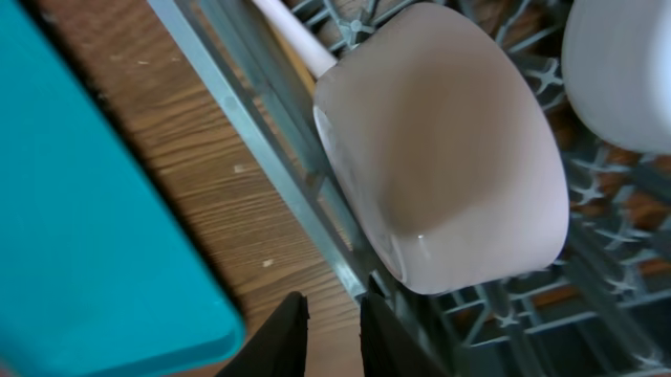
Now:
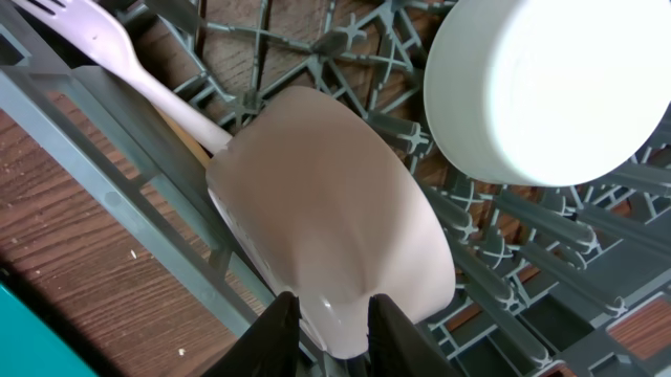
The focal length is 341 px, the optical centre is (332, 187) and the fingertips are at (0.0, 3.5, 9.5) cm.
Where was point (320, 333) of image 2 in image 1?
[404, 263]
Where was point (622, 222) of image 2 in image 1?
out of view
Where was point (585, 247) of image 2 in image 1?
out of view
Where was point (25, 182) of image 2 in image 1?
[164, 91]
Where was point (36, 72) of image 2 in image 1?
out of view
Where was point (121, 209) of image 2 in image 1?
[236, 114]
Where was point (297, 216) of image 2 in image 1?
[393, 149]
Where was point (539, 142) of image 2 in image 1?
out of view
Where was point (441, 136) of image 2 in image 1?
[578, 86]
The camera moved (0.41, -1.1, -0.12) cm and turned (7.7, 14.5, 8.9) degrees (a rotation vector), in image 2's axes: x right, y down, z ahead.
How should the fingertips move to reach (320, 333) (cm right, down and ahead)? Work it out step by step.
In image 1: (404, 263)
Lens distortion: small
With the camera's turn undone = (404, 263) rotated by (-7.7, -14.5, -8.9) degrees = (332, 305)
Parallax in y = 305 - 333 = -28 px
Pixels from centre = 305 - 187 = 118 px
Depth = (focal length * move down - pixels from centre * move ahead) / parallax = (341 * (-1.1) - 118 * (-0.12)) / (-28) = (-375.1 - (-14.16)) / (-28) = -360.94 / (-28) = 12.9 cm
Right of the camera = (x - centre x) * depth / focal length = (320 - 332) * 12.9 / 341 = -0.5 cm
Down from the camera = (y - centre y) * depth / focal length = (333 - 187) * 12.9 / 341 = 5.5 cm
From the fingertips = (right, down, depth) - fingertips = (-0.5, 5.5, 12.9) - (0.0, 3.5, 9.5) = (-0.5, 2.0, 3.4) cm
Would closing now pinch that exact spot? no
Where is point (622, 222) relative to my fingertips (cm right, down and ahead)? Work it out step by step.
In image 1: out of view, so can't triangulate
Depth ~ 24.9 cm
Right of the camera ~ 21.4 cm
Down from the camera ~ 2.6 cm
From the fingertips = (right, down, depth) - fingertips = (21.4, 2.6, 24.9) - (0.0, 3.5, 9.5) = (21.4, -0.9, 15.4) cm
Would closing now pinch that exact spot? no
